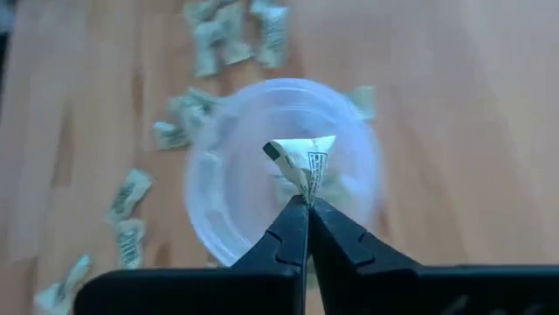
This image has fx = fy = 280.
Is the point at [142, 241] nearer to the point the photo was taken from than the point at [13, 125]? Format: JSON
=> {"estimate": true}
What distance is the point at [17, 272] from the camera at in m? Format: JSON
=> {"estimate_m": 0.302}
Range to the point at [286, 63] in m? Format: JSON
=> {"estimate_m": 0.264}
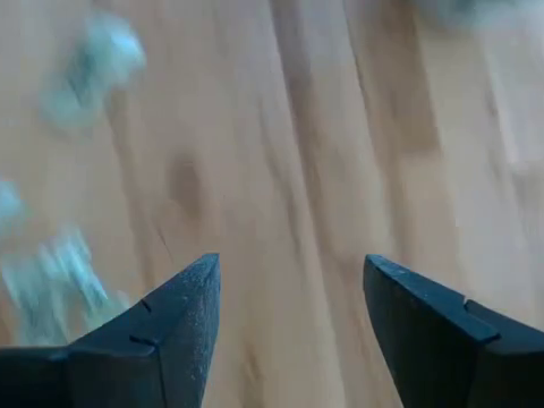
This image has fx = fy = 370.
What distance is the point at [0, 171] from the camera at in m? Format: JSON
=> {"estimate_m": 0.181}
Range to the loose packets at [42, 282] in m? Format: JSON
=> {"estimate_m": 0.179}
